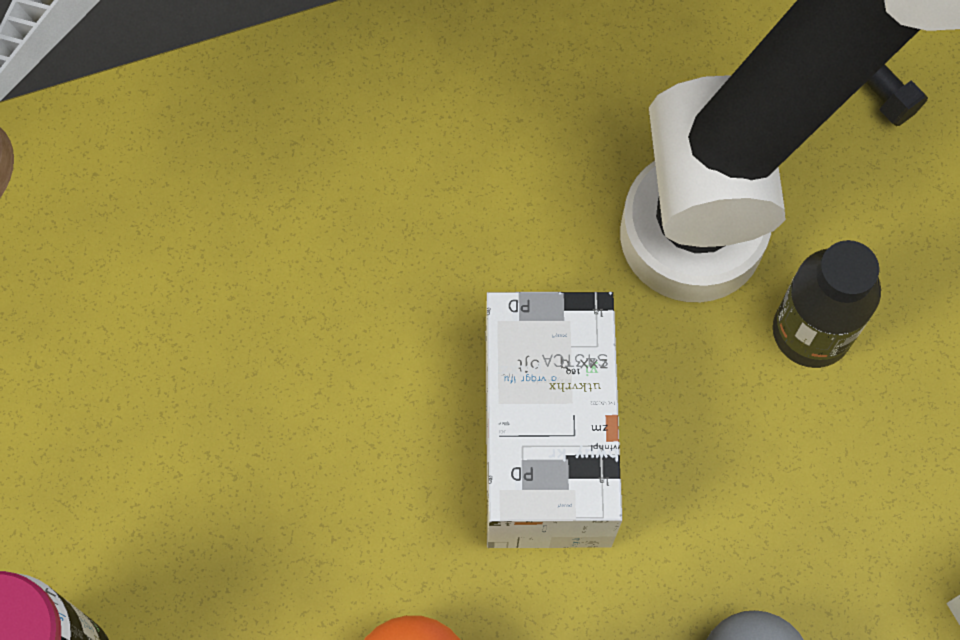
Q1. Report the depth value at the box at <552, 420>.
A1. 0.847 metres

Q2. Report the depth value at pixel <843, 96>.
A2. 0.746 metres

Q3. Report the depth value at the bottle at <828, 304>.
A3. 0.857 metres

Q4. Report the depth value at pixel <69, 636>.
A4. 0.765 metres

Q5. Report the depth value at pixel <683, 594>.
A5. 0.884 metres

